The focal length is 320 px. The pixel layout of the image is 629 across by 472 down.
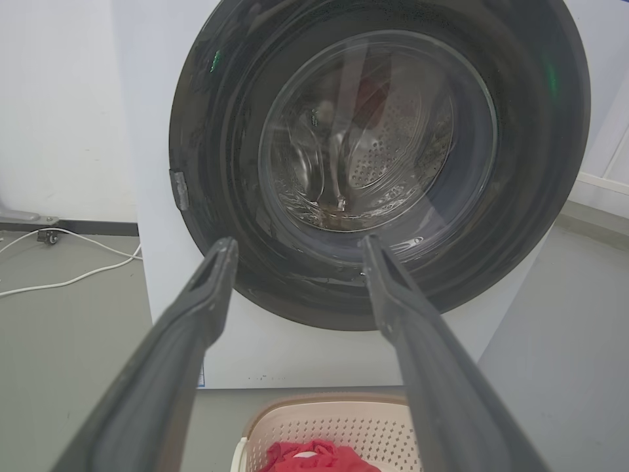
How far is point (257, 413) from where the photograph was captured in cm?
48.2

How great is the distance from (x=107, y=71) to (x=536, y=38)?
95.0 cm

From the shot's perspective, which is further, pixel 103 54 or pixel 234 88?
pixel 103 54

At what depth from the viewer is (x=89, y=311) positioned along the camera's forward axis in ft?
2.60

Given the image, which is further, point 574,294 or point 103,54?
point 574,294

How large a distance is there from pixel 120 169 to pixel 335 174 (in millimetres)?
812

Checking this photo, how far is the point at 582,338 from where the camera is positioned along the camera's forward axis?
2.933 feet

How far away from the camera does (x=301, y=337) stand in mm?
575

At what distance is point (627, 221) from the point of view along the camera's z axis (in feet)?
4.92

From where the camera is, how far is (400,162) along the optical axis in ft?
1.58

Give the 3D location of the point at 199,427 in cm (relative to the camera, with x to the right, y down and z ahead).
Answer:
(-21.0, 35.0, 58.5)

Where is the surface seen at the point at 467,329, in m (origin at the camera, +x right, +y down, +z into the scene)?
(0.289, 0.176, 0.614)

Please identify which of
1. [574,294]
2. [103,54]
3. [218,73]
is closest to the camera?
[218,73]

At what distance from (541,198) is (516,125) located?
0.11 m

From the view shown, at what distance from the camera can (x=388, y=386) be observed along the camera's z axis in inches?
27.09

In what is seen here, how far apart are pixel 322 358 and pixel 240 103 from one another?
0.47 metres

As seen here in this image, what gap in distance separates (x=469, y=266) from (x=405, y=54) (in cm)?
31.2

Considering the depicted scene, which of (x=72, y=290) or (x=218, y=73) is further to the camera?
(x=72, y=290)

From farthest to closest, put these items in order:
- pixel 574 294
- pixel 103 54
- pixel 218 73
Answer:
pixel 574 294, pixel 103 54, pixel 218 73

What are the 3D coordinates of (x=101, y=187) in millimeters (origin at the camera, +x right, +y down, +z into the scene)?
(-683, -157, 1003)

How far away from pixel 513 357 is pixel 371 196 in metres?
0.63

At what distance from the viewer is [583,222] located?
1.59m

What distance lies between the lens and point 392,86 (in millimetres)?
402
